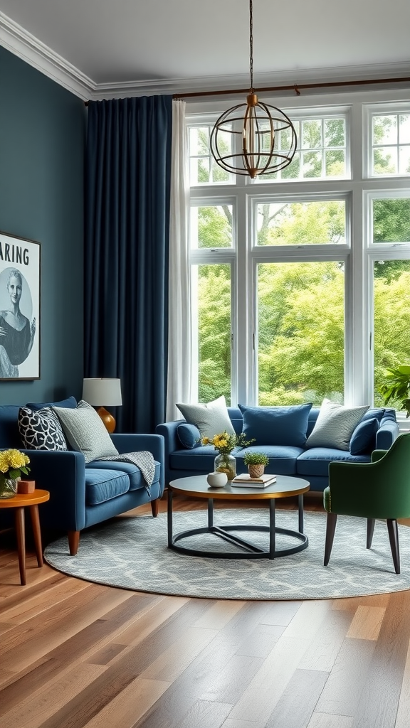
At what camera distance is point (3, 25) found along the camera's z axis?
581 cm

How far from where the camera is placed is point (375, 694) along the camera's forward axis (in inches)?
106

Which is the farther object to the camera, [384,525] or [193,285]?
[193,285]

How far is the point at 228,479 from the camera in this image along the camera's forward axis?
16.4 ft

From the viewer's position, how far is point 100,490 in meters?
4.86

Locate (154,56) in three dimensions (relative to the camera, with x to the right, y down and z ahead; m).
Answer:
(-0.44, -2.68, 6.70)

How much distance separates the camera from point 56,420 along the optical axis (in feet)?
17.9

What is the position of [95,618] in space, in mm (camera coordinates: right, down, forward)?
(-504, 1177, 3549)

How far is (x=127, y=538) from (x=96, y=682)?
2432 millimetres

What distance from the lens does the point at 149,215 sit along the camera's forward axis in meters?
7.42

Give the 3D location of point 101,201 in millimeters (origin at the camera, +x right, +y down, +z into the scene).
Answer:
(-1000, -1571, 7434)

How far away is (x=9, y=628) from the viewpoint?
343 cm

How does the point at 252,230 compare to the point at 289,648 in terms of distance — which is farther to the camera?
the point at 252,230

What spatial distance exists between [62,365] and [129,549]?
8.38 ft

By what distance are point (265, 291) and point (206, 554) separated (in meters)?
3.46

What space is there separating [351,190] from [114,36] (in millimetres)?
2533

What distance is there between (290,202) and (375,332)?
1497 mm

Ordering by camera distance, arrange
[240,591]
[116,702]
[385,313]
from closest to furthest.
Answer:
[116,702] < [240,591] < [385,313]

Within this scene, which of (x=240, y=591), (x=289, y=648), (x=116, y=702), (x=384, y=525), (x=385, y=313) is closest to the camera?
(x=116, y=702)

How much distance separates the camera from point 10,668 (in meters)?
2.95

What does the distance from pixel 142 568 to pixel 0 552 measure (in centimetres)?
103

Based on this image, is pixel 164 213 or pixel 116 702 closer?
pixel 116 702

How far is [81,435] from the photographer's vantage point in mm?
5504
